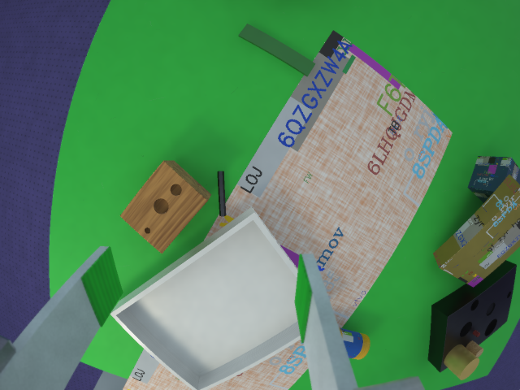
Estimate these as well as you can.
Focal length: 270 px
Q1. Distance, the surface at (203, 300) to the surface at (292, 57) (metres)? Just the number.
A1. 0.330

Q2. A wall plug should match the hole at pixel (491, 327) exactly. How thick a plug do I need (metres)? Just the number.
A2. 0.043

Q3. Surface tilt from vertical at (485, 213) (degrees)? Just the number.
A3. 0

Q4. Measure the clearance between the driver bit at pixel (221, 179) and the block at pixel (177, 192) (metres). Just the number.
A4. 0.008

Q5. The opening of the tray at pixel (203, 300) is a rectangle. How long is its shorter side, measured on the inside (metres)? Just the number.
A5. 0.164

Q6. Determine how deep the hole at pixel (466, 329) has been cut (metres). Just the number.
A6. 0.012

